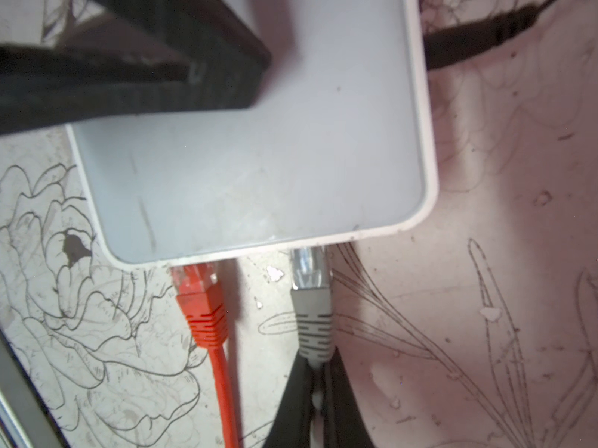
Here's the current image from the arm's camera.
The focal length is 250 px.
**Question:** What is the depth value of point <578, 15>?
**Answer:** 6.0 cm

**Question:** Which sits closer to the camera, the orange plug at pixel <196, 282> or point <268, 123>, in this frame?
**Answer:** point <268, 123>

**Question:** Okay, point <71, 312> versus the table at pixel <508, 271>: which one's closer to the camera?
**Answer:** the table at pixel <508, 271>

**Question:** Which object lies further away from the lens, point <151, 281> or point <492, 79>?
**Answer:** point <151, 281>

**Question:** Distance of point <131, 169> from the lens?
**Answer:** 8.0 cm

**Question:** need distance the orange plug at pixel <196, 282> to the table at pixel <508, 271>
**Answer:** 10.3 cm

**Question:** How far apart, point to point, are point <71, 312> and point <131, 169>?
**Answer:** 9.4 cm

